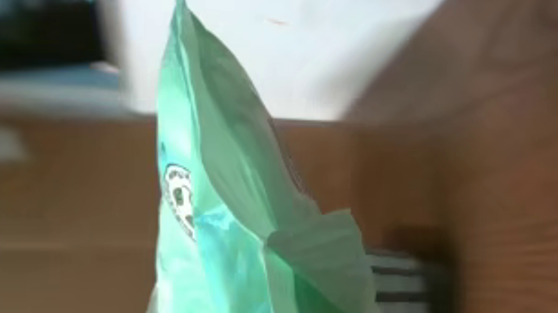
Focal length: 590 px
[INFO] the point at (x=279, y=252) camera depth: 77 millimeters
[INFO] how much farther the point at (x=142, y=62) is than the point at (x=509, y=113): 298 millimeters
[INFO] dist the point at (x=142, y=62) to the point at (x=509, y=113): 499 millimeters
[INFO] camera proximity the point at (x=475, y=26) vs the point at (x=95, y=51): The point at (x=475, y=26)
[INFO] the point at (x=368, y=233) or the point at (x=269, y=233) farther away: The point at (x=368, y=233)
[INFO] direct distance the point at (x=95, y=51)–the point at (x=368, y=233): 497 millimeters
